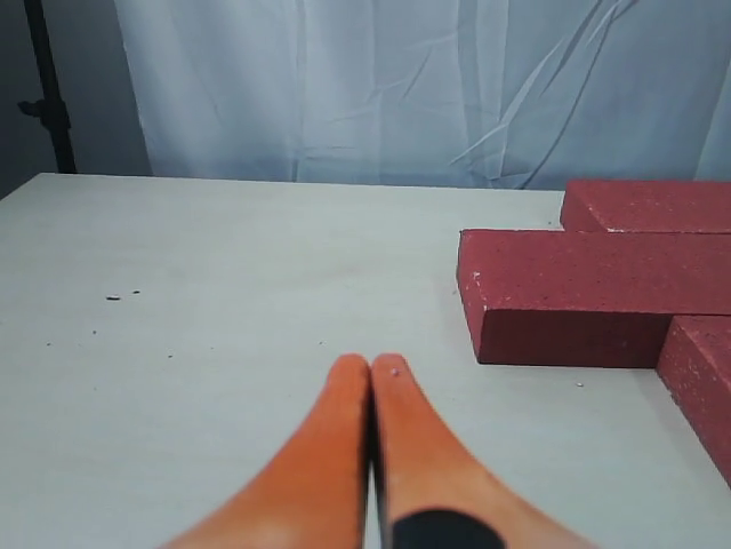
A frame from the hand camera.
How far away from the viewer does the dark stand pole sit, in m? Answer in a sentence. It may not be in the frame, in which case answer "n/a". The scene depth at the dark stand pole is 0.730 m.
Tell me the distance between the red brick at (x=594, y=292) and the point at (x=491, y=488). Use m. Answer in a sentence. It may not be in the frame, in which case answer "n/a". The red brick at (x=594, y=292) and the point at (x=491, y=488) sit about 0.366 m from each other.
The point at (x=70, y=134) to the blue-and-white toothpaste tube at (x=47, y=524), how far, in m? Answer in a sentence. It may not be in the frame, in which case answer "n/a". n/a
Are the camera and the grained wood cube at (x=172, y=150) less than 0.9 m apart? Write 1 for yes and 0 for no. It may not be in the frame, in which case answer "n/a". n/a
